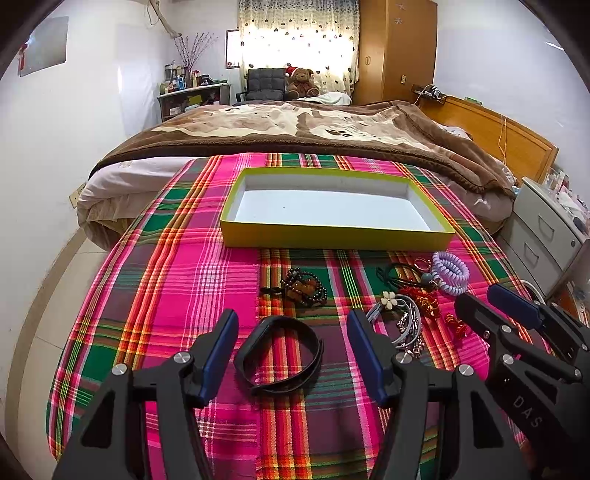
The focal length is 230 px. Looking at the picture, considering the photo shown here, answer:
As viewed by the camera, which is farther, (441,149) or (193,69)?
(193,69)

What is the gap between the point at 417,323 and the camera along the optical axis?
16.9cm

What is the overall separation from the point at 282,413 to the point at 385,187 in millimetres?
348

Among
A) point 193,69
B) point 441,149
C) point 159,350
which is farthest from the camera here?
point 193,69

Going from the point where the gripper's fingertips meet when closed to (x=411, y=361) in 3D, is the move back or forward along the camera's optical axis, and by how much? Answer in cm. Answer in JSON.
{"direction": "back", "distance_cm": 6.0}

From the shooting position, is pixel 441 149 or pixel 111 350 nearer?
pixel 111 350

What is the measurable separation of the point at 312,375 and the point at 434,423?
0.351 feet

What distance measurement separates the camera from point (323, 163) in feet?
1.414

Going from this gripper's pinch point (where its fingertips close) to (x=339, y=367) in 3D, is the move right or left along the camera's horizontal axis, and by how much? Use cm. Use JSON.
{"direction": "right", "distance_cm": 3.6}

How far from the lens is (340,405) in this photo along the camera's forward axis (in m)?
0.130

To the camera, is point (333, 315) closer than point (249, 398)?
No

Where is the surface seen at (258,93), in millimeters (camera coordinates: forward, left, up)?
(2001, 360, 1737)

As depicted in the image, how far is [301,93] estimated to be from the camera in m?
2.034

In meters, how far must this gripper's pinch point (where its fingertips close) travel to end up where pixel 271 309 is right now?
0.062

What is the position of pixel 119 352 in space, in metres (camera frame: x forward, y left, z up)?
(0.141, 0.148, -0.084)

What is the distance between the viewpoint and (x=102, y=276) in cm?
19.6

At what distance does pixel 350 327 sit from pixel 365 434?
8.7cm

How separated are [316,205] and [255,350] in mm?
212

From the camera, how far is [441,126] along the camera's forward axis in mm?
1183

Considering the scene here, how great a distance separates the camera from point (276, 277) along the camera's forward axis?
8.50 inches

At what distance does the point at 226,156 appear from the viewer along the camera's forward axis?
1.463 ft

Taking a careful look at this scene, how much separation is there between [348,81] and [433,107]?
1.109 meters

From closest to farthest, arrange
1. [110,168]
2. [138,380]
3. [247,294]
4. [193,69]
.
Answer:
[138,380] → [247,294] → [110,168] → [193,69]

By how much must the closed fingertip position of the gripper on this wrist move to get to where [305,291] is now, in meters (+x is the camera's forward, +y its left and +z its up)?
(0.059, -0.012, 0.003)

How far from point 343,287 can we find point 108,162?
31.55 inches

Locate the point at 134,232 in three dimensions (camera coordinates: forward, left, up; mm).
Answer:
(251, 211, 29)

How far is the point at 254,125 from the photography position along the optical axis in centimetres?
89.0
